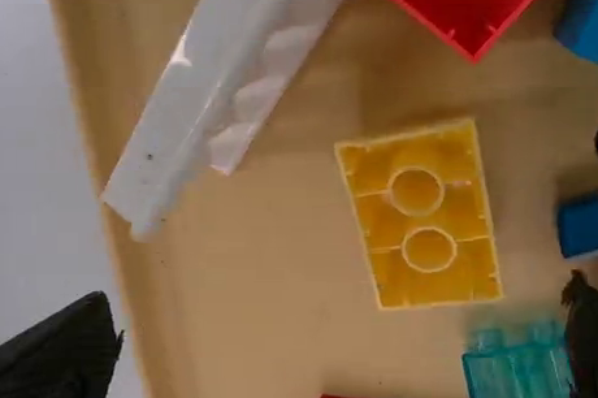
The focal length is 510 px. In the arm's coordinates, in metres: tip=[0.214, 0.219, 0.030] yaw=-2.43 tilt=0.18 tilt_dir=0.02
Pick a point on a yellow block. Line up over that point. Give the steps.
Yellow block: pixel (420, 213)
Spot straight below the gripper: (359, 232)
Gap right in the picture: about 0.014 m
Gap up in the picture: about 0.006 m
Picture right, in the arm's axes = (cos(yaw), sin(yaw)) = (cos(-2.43), sin(-2.43)) = (-0.757, -0.653)
Picture up, in the arm's axes = (-sin(yaw), cos(yaw)) = (0.653, -0.757)
Move = gap right * picture right + gap up * picture up = 0.014 * (-0.757, -0.653) + 0.006 * (0.653, -0.757) = (-0.007, -0.014) m
Target = tip + move = (0.214, 0.219) + (-0.007, -0.014) = (0.207, 0.205) m
Distance to move = sqrt((-0.007)^2 + (-0.014)^2) = 0.016 m
Already lined up (within 0.02 m)? 0.016 < 0.02, so yes
